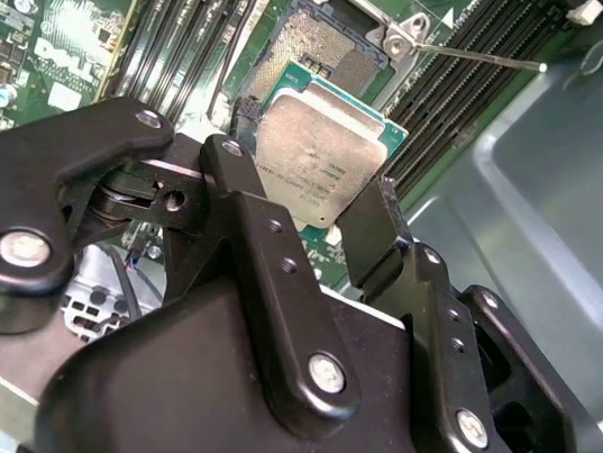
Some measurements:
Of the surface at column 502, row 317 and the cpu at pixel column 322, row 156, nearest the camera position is the surface at column 502, row 317.
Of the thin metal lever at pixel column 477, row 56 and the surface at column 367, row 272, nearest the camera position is the surface at column 367, row 272.
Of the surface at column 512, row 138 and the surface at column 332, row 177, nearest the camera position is the surface at column 332, row 177.
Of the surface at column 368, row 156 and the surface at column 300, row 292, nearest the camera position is the surface at column 300, row 292.
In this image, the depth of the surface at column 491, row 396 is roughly 11 centimeters.
